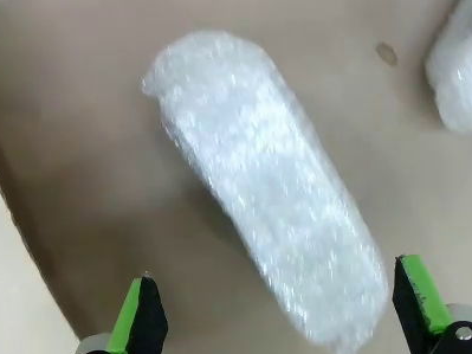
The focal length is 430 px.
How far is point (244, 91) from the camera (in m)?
0.188
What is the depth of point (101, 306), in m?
0.288
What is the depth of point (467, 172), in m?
0.265
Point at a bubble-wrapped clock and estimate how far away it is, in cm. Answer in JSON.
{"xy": [267, 186], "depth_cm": 19.4}
